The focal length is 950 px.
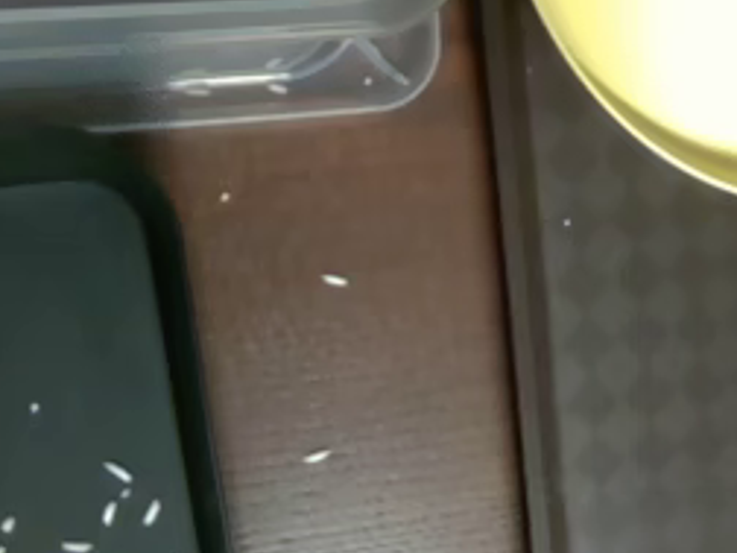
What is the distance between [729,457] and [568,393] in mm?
58

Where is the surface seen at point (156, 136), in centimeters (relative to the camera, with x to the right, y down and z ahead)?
(-5.1, -3.5, 25.1)

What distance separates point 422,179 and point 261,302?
0.176 feet

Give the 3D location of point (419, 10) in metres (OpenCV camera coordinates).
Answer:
(0.009, -0.043, 0.155)

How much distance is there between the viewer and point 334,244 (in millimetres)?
259

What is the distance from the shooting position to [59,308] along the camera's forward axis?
0.814ft

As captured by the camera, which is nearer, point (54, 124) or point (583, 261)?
point (54, 124)

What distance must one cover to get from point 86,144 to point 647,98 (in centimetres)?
14.9

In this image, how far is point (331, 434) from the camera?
0.26 meters

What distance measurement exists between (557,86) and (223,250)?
10.1 cm

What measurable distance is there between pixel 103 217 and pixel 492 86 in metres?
0.10

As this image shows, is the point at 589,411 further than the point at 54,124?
Yes

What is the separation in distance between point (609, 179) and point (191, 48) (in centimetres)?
14.1

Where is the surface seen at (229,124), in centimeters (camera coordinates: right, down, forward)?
(-3.4, -3.9, 25.3)

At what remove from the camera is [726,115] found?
0.884ft

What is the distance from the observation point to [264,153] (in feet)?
0.84

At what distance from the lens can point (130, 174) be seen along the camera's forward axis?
0.815ft

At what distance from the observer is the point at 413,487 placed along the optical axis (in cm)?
26.6

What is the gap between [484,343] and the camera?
0.27 m

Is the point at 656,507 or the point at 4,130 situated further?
the point at 656,507

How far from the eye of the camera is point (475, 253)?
0.26 m
